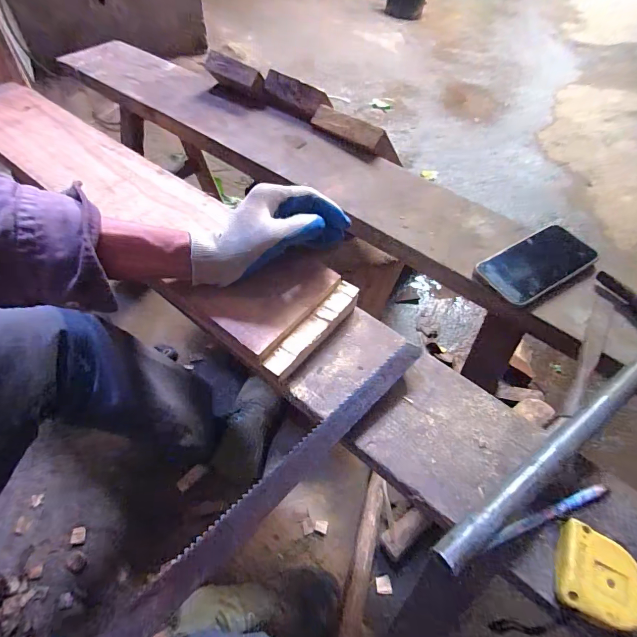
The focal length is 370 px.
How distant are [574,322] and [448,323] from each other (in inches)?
23.83

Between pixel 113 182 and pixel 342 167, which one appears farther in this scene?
pixel 342 167

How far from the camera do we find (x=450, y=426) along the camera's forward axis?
0.35 meters

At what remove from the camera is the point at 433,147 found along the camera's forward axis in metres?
1.60

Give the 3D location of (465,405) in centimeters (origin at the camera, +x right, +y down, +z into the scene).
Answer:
(14.4, 8.6, 36.7)

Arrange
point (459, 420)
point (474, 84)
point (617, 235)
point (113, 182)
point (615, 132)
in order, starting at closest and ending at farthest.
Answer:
point (459, 420)
point (113, 182)
point (617, 235)
point (615, 132)
point (474, 84)

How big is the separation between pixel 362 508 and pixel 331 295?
1.641 feet

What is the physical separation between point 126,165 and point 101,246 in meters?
0.24

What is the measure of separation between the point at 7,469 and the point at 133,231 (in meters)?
0.33

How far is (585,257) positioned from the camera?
0.48 metres

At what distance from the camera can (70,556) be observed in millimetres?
656

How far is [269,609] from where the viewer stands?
55.1 centimetres

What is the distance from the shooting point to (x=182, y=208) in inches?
18.06

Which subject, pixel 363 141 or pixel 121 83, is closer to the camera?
pixel 363 141

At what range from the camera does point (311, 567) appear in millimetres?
657

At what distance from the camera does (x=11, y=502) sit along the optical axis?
0.70 metres

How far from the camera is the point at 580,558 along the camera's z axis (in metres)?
0.28

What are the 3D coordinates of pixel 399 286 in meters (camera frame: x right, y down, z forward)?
(0.239, -0.093, 1.098)

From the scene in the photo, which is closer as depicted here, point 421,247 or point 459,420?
point 459,420

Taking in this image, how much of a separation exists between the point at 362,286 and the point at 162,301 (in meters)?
0.61

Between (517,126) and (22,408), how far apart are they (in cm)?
205.6

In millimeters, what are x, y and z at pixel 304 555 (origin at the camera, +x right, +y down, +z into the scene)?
(-25, 429, 674)

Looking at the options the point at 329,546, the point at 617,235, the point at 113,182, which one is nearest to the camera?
the point at 113,182
